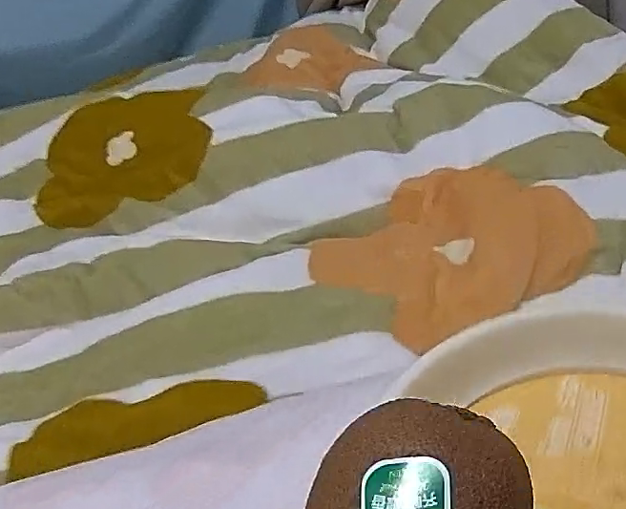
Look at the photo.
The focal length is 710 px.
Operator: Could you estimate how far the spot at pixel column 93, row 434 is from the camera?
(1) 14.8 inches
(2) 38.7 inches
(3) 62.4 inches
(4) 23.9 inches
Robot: 4
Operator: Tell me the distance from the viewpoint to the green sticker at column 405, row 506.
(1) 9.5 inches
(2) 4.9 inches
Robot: 2
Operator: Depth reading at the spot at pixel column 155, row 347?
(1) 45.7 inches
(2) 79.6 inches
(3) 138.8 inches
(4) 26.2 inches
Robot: 4
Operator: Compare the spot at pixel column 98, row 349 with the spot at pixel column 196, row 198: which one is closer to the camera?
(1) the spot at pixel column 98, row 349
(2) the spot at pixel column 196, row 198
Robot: 1
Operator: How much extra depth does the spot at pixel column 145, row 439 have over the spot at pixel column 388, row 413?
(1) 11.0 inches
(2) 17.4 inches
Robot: 2
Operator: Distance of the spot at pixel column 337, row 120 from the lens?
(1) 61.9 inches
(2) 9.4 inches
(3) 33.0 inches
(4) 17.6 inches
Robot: 3
